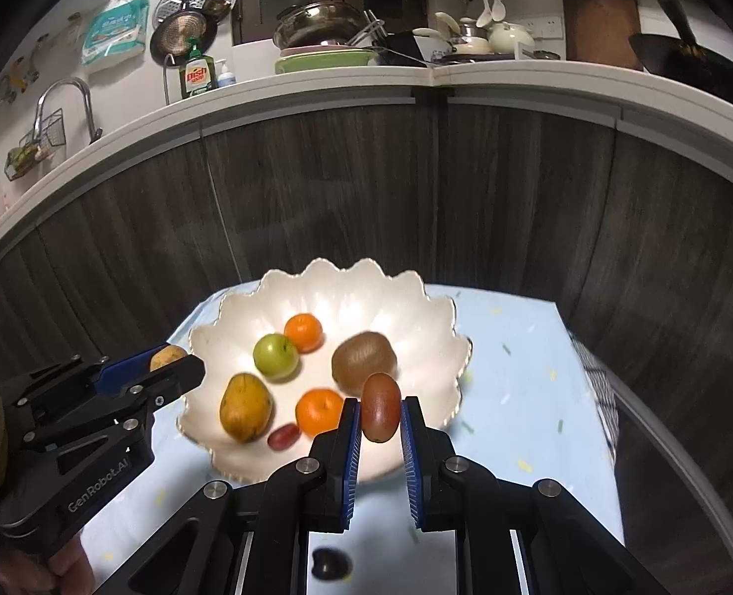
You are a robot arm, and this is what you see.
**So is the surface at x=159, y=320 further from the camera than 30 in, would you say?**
No

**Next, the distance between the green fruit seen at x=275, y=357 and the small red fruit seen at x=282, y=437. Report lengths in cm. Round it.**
Estimated: 8 cm.

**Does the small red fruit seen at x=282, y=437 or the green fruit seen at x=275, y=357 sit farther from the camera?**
The more distant is the green fruit.

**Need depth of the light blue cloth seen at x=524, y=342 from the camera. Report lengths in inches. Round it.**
Depth: 13 in.

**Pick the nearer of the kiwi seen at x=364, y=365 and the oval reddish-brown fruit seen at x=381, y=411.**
Closer: the oval reddish-brown fruit

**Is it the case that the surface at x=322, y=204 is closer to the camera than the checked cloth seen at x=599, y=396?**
No

